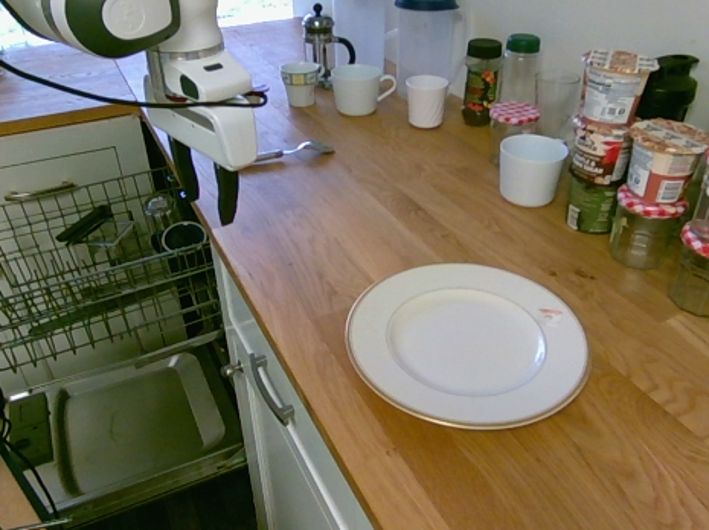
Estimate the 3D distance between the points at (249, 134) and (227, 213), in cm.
12.8
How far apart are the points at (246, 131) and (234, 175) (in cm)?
7.8
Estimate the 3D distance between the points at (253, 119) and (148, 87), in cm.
17.9
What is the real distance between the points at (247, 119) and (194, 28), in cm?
10.8
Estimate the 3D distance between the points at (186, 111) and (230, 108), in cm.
8.5
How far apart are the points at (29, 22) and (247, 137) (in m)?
0.24
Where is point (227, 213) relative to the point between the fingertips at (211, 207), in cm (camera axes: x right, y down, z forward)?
3.2, 1.0, -4.0
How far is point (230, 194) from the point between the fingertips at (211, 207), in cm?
7.0
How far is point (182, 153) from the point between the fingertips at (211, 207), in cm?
8.0
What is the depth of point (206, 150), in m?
0.68
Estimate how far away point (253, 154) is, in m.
0.67
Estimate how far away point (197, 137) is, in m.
0.69
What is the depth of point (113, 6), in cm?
53.6
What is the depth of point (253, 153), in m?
0.67
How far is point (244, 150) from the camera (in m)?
0.66
